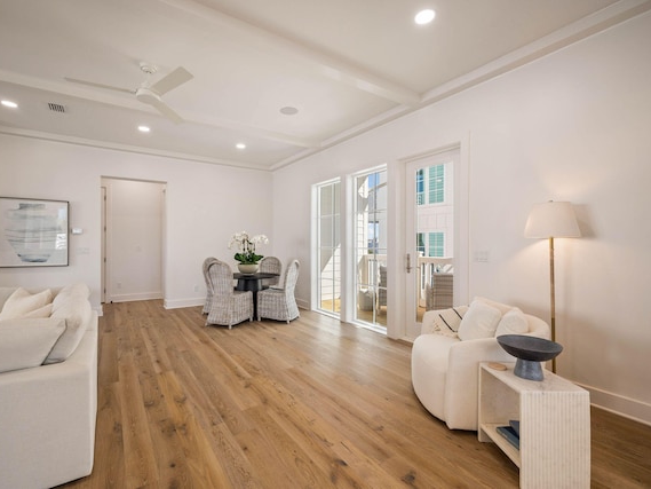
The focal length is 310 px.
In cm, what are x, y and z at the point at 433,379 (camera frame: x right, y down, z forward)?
(77, 97, 228)

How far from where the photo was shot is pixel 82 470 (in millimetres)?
1609

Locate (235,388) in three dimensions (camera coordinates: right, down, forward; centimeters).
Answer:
(-78, 124, 267)

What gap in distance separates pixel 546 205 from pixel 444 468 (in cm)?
198

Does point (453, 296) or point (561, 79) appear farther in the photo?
point (453, 296)

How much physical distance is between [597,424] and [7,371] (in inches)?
143

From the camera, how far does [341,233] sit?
5049mm

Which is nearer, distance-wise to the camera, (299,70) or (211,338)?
(299,70)

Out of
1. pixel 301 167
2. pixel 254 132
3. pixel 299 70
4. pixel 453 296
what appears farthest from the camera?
pixel 301 167

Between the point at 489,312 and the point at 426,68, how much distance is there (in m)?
2.30

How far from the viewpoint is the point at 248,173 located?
22.1 feet

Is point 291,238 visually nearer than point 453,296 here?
No

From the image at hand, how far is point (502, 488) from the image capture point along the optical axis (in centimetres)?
165

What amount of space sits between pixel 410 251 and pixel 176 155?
15.2 ft

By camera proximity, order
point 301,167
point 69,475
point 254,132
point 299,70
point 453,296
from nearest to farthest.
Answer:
point 69,475, point 299,70, point 453,296, point 254,132, point 301,167

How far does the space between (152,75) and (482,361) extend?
3792 millimetres

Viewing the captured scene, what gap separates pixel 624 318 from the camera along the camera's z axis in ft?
7.75

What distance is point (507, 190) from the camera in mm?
2991

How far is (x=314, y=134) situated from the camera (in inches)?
195

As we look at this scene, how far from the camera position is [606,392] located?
2439 mm

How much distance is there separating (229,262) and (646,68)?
6200 mm

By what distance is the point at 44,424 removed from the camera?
4.97ft

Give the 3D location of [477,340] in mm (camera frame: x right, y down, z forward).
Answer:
(1015, 644, 2142)
